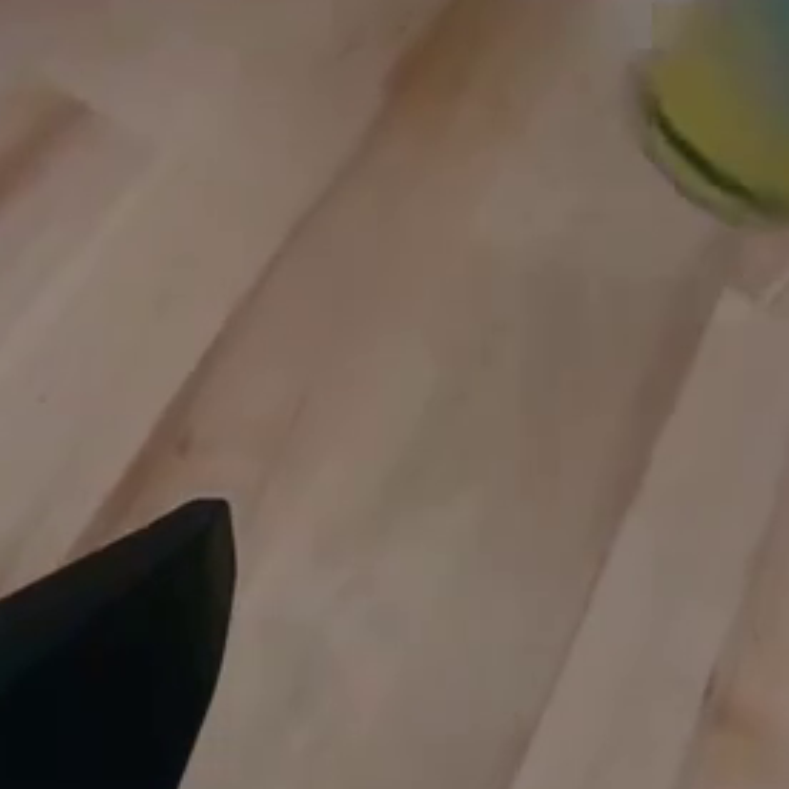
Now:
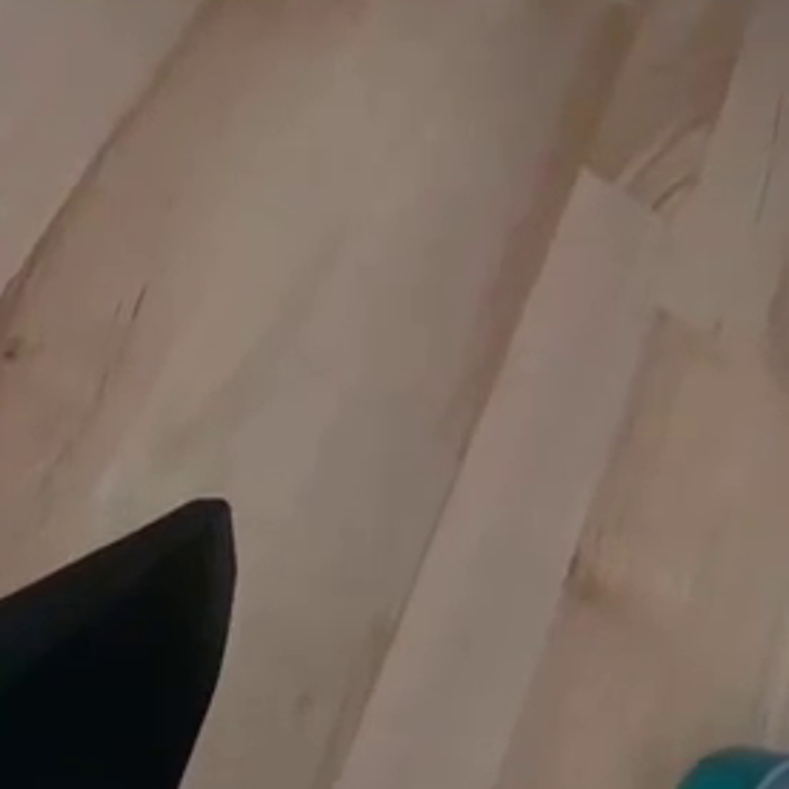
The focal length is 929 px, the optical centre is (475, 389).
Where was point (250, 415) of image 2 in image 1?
[399, 517]
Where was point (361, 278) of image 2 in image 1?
[510, 387]
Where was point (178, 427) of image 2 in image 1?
[332, 525]
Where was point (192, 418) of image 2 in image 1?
[346, 517]
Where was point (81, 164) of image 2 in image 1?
[258, 270]
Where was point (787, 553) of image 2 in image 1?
out of view
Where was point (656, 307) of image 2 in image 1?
out of view
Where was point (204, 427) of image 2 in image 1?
[356, 526]
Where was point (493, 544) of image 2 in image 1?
[628, 660]
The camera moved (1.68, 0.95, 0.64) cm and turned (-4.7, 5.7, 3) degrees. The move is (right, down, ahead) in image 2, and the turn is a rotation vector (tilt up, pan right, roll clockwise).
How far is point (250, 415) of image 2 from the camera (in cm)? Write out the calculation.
Match in image 1: (399, 517)
Lens distortion: small
Without the rotation = (399, 517) rotated by (4.7, -5.7, -3) degrees = (311, 447)
Parallax in x = 311 - 250 = 61 px
Pixels from centre = 311 - 475 = -164 px
Depth = (focal length * move right - pixels from centre * move ahead) / parallax = (929 * 1.68 - (-164) * 0.64) / 61 = (1560.72 - (-104.96)) / 61 = 1665.68 / 61 = 27.3 cm
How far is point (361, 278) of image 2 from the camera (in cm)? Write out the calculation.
Match in image 1: (510, 387)
Lens distortion: small
Without the rotation = (510, 387) rotated by (4.7, -5.7, -3) degrees = (415, 311)
Parallax in x = 415 - 361 = 54 px
Pixels from centre = 415 - 475 = -60 px
Depth = (focal length * move right - pixels from centre * move ahead) / parallax = (929 * 1.68 - (-60) * 0.64) / 54 = (1560.72 - (-38.4)) / 54 = 1599.12 / 54 = 29.6 cm
